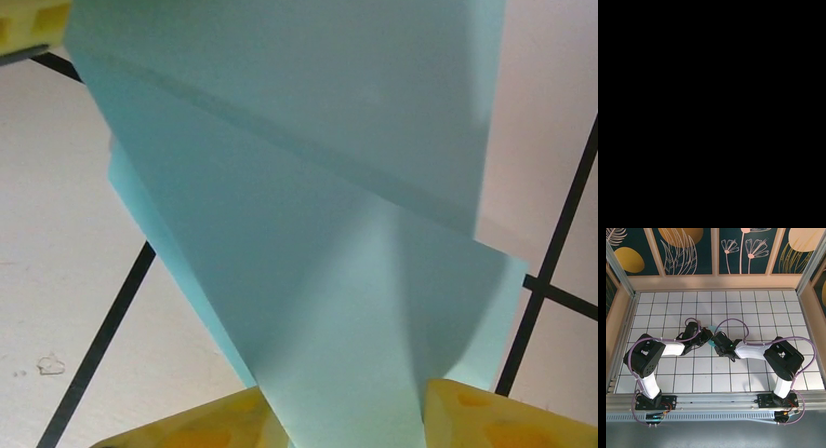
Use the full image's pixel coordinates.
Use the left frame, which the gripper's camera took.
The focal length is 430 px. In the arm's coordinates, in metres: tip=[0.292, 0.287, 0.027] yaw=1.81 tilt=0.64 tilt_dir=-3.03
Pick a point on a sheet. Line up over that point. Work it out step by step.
Sheet: pixel (326, 200)
Going straight down, the gripper lands at: (351, 397)
Error right in the picture: about -0.006 m
Error up in the picture: about 0.049 m
Picture right, in the arm's axes = (cos(yaw), sin(yaw)) = (cos(1.81), sin(1.81)) = (-0.237, 0.972)
Picture up, in the arm's axes = (-sin(yaw), cos(yaw)) = (-0.972, -0.237)
Move = error right * picture right + error up * picture up = -0.006 * (-0.237, 0.972) + 0.049 * (-0.972, -0.237) = (-0.046, -0.017) m
Goal = tip + move = (0.292, 0.287) + (-0.046, -0.017) = (0.246, 0.270) m
Length of the move = sqrt((-0.046)^2 + (-0.017)^2) = 0.049 m
Lined up before the move (within 0.02 m)? 0.049 >= 0.02, so no
